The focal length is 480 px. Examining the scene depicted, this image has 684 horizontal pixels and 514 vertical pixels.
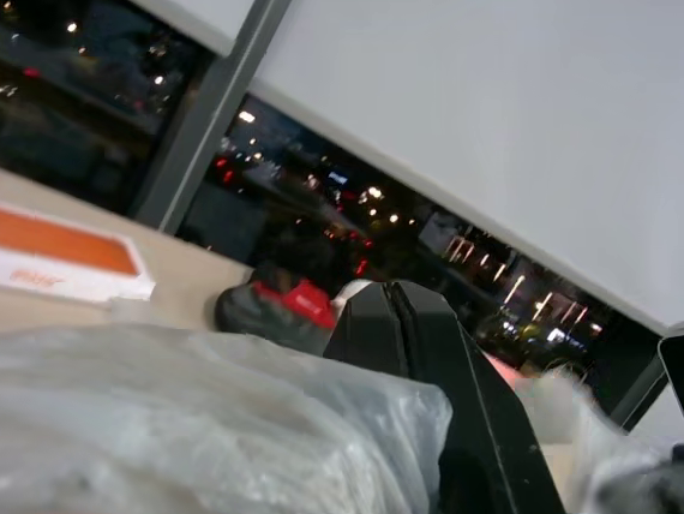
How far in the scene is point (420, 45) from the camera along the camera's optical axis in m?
0.85

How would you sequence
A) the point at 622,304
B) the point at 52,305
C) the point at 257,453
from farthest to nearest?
1. the point at 622,304
2. the point at 52,305
3. the point at 257,453

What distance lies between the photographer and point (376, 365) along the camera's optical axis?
0.07 metres

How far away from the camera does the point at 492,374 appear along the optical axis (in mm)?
70

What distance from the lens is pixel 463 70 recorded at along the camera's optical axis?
870 mm

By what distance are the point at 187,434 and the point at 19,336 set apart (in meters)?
0.04

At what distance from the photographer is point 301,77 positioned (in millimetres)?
851

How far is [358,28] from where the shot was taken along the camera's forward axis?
82.9 cm

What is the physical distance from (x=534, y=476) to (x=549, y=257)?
106.4 cm

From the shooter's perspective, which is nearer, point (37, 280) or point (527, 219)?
point (37, 280)

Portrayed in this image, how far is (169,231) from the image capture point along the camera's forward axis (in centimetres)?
80.7

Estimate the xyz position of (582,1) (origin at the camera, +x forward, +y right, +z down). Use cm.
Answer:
(84.7, 43.3, -46.0)

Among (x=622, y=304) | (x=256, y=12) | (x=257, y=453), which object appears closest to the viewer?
(x=257, y=453)

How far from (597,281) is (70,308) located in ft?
3.44

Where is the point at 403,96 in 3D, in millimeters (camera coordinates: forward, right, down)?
(878, 115, -297)

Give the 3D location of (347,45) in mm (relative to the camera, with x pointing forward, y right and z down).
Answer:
(838, 11, -374)

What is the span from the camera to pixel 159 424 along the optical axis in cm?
6.1

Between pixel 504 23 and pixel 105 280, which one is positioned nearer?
pixel 105 280

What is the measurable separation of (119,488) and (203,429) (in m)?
0.01

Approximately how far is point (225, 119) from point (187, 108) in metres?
0.06

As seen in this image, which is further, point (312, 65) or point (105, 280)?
point (312, 65)

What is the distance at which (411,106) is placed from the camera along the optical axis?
885 millimetres
